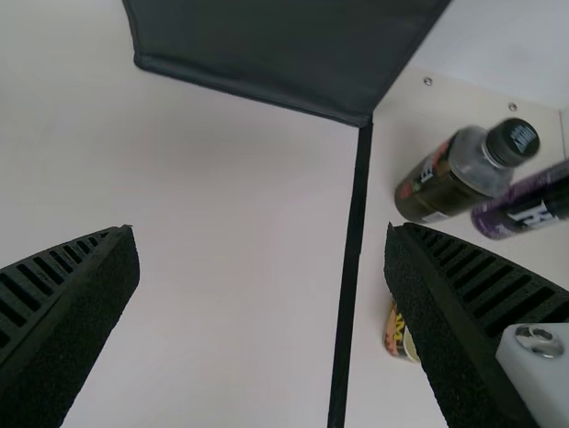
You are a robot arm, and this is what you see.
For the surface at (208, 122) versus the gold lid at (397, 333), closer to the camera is the gold lid at (397, 333).
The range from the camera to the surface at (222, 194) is 16.0 inches.
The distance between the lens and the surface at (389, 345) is 15.1 inches.
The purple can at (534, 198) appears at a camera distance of 14.7 inches.
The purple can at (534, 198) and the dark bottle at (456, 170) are 4.4 inches apart.
